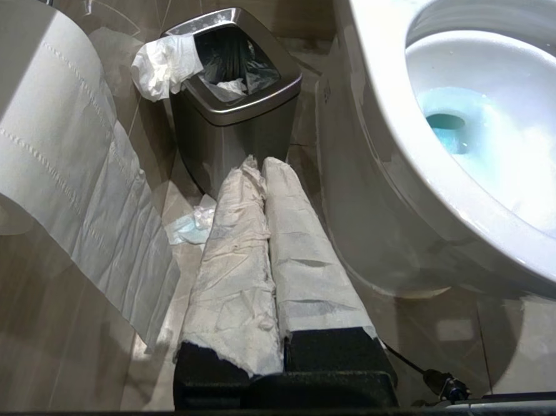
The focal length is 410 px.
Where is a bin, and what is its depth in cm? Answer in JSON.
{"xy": [232, 125], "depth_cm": 63.6}
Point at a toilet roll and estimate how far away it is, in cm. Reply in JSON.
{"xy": [12, 133], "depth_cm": 17.4}
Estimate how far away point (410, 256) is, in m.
0.570
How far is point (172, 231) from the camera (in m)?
0.834
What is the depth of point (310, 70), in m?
1.061
